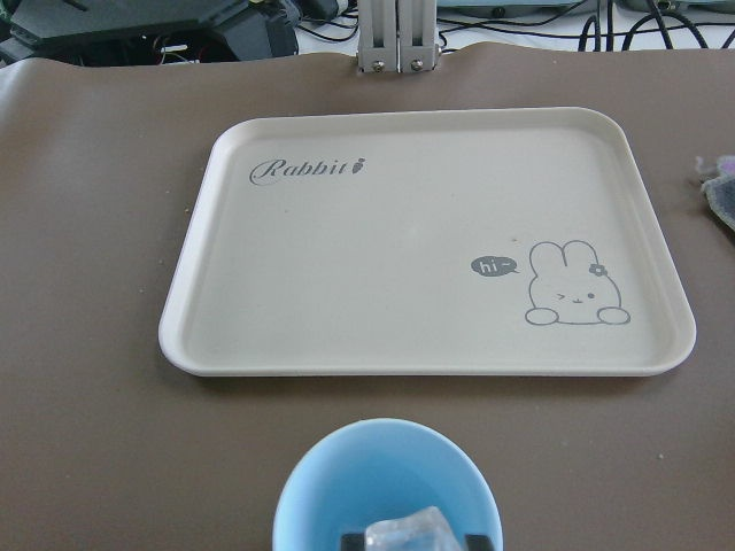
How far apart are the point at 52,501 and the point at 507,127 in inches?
15.12

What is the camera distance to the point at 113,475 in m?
0.279

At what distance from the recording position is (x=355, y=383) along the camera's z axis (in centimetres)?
30.0

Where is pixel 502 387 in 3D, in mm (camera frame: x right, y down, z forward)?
(73, 63, 292)

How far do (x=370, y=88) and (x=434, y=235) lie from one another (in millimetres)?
171

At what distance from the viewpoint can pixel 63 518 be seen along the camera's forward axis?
0.878 feet

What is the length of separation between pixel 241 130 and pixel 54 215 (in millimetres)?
153

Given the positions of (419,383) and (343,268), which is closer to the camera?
(419,383)

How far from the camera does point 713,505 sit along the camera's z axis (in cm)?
25.0

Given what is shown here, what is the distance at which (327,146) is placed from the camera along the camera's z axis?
41.8cm

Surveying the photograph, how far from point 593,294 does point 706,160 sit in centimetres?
15.6

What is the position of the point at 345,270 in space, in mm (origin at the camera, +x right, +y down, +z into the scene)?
(-16, -2, 346)

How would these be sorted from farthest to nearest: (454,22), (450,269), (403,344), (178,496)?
(454,22), (450,269), (403,344), (178,496)

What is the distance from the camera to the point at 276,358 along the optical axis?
0.311 metres

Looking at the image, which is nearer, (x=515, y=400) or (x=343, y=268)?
(x=515, y=400)

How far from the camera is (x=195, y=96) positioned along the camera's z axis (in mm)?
469

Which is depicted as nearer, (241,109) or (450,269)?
(450,269)

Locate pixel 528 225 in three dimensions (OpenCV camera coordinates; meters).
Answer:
(0.108, -0.032, 0.357)

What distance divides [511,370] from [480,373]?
0.055ft

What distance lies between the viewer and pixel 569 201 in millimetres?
367

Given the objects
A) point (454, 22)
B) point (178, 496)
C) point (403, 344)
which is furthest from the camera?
point (454, 22)

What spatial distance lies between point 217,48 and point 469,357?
1.371 ft

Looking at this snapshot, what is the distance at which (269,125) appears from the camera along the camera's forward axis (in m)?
0.426
